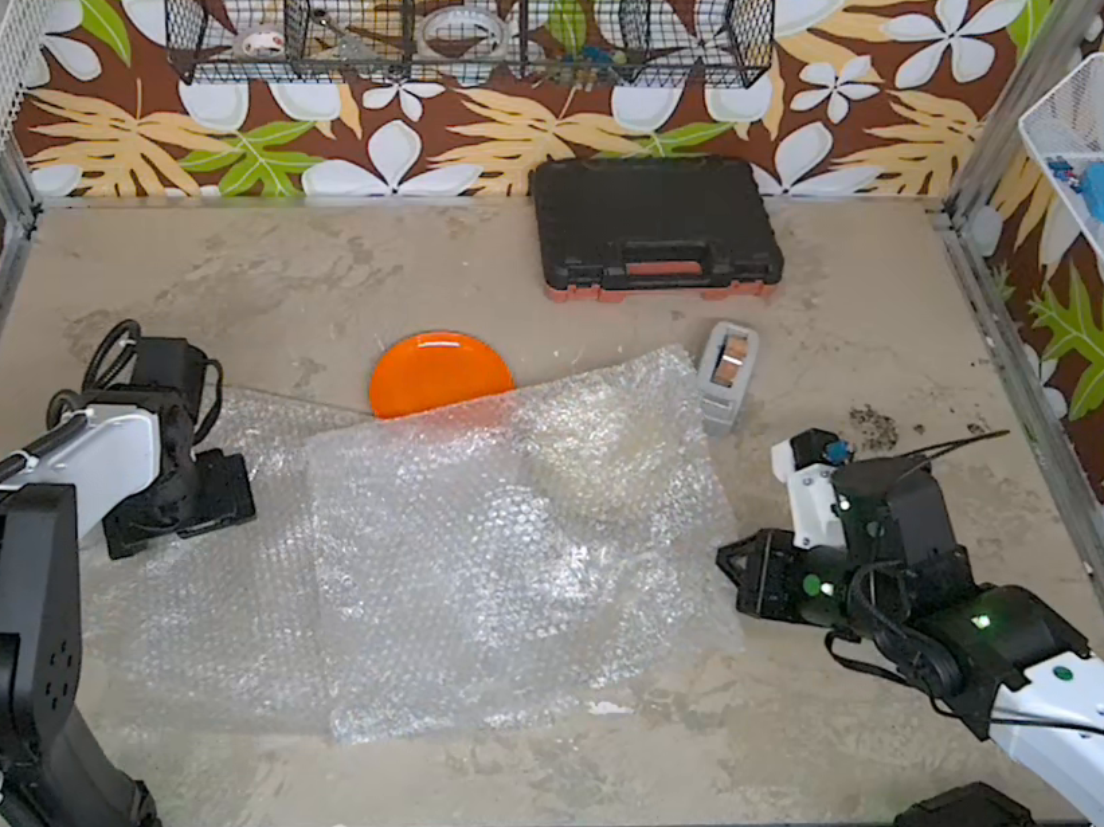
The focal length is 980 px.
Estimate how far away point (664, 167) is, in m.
1.200
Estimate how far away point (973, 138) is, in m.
1.194
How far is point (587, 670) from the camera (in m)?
0.831
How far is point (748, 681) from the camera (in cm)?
86.2
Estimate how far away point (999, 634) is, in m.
0.578
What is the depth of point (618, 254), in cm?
110.1
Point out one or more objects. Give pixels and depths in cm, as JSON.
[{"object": "black tool case", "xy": [618, 228], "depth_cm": 120.8}]
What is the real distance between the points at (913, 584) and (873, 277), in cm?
62.2
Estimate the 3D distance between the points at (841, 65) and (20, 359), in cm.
98.5
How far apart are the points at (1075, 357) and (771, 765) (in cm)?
57.2
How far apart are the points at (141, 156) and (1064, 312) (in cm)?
108.3
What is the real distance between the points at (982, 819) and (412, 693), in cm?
42.5
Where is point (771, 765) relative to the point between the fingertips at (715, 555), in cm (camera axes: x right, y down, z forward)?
4.5, 17.4, -0.9
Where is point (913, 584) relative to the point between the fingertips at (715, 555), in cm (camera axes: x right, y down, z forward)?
6.9, -3.5, -20.8
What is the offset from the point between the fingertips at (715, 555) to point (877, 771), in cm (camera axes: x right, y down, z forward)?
13.3, 17.8, -1.0
